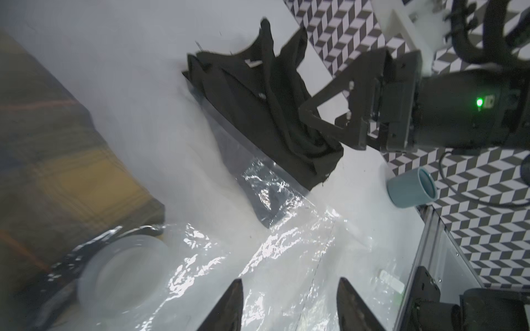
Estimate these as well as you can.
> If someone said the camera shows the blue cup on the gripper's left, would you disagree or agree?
Disagree
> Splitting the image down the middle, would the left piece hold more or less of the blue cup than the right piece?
Less
